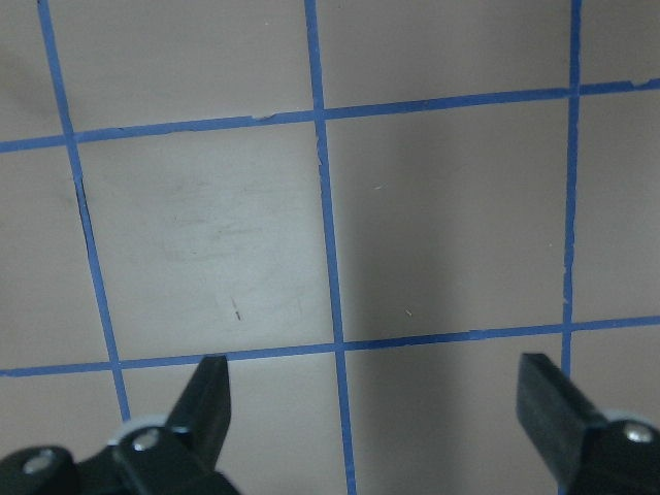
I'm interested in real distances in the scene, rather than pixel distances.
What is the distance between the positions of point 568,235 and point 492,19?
0.721ft

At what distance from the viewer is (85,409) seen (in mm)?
524

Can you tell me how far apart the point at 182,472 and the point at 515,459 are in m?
0.55

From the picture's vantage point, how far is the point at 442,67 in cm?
44.3

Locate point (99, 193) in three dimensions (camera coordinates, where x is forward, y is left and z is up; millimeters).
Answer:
(468, 232, 51)

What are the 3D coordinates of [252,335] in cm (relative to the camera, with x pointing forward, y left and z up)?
(50.4, 9.0, -9.4)

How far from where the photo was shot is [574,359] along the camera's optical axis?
513 mm

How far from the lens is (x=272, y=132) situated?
45.6 centimetres

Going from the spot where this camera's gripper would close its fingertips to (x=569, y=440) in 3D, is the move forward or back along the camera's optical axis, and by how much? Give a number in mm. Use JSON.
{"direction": "back", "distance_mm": 48}

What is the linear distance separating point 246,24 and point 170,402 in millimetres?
393

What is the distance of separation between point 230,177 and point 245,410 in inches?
9.95

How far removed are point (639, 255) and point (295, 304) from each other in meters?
0.35

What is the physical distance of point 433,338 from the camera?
0.51 meters

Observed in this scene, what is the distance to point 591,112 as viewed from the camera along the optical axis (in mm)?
454

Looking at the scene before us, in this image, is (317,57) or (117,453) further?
(317,57)

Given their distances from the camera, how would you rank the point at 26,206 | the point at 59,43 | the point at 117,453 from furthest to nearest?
the point at 26,206, the point at 59,43, the point at 117,453

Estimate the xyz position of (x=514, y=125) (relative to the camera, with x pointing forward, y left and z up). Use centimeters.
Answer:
(45.6, -16.6, 11.4)

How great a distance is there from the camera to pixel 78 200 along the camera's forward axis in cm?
47.0

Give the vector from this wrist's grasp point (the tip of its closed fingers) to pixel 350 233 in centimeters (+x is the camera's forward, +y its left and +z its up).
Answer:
(32.0, 0.0, 5.1)

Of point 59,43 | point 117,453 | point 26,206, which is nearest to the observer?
point 117,453

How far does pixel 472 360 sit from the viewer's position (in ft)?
1.68

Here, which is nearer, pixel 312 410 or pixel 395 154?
pixel 395 154

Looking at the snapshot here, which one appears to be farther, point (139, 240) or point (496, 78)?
point (139, 240)

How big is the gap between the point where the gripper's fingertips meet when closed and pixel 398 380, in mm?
377

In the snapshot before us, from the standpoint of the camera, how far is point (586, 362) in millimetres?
514

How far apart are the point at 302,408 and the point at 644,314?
37.4cm

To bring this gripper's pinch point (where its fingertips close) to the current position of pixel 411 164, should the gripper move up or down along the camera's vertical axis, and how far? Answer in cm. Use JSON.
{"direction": "up", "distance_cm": 11.7}
